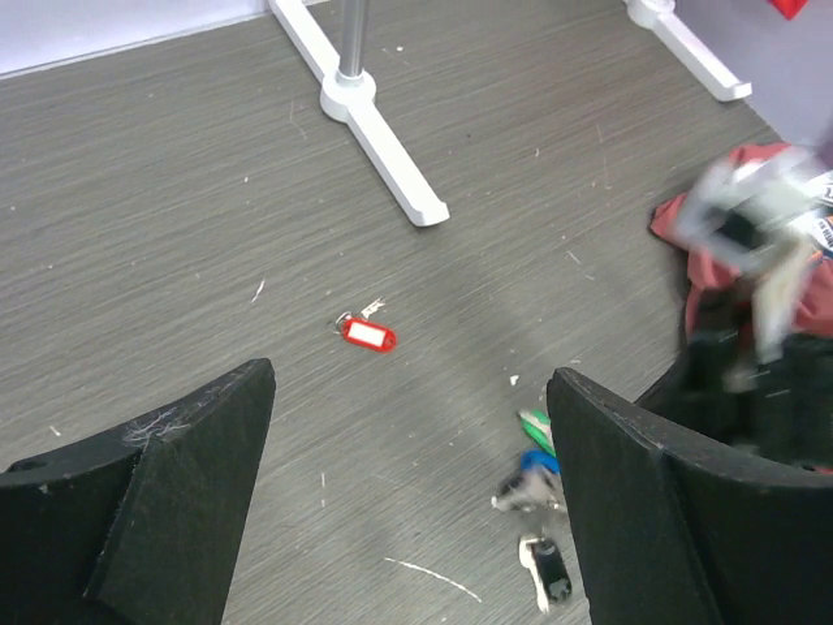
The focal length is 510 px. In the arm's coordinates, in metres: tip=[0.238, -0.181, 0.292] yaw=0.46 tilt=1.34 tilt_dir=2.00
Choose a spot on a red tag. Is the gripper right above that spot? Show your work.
Red tag: at (362, 332)
Spot straight below the gripper: (360, 493)
Gap right in the picture ≈ -0.006 m
Gap up in the picture ≈ 0.135 m
Picture right, in the arm's axes = (cos(yaw), sin(yaw)) = (cos(0.46), sin(0.46)) = (0.896, 0.444)
Picture up, in the arm's axes = (-sin(yaw), cos(yaw)) = (-0.444, 0.896)
Move = gap right × picture right + gap up × picture up = -0.006 × (0.896, 0.444) + 0.135 × (-0.444, 0.896) = (-0.065, 0.118) m
Goal = tip + move = (0.238, -0.181) + (-0.065, 0.118) = (0.173, -0.063) m
Length of the move = √((-0.065)² + 0.118²) = 0.135 m
Lined up (within 0.02 m)? 0.135 ≥ 0.02, so no
